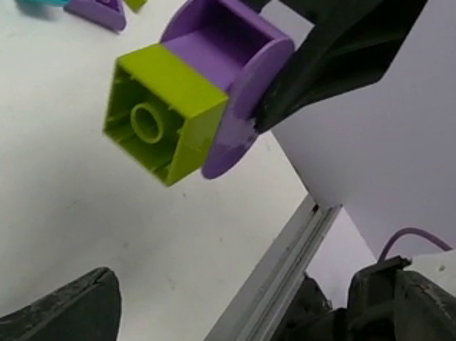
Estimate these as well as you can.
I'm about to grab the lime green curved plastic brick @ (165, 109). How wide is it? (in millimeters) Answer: 38mm.
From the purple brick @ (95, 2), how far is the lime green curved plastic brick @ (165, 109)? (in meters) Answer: 0.372m.
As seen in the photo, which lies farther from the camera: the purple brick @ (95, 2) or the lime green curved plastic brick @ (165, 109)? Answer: The purple brick.
